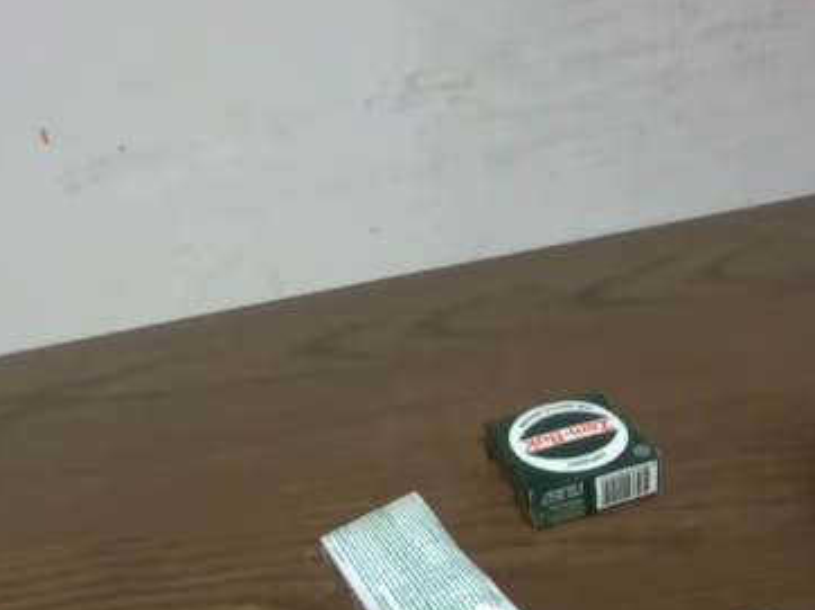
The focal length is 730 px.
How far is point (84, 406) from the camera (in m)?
0.528
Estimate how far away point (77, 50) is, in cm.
51.4
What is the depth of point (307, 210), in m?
0.581
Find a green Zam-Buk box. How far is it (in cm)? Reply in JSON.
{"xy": [579, 460], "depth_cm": 33.5}
